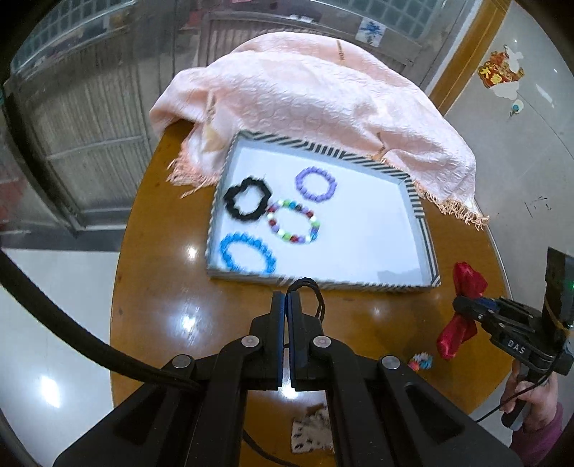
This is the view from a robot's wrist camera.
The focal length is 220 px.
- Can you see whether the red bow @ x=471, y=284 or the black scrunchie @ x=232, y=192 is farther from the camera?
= black scrunchie
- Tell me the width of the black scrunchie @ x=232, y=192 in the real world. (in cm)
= 6.3
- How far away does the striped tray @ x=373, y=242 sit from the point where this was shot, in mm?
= 318
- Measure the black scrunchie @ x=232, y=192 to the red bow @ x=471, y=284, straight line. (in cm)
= 31.1
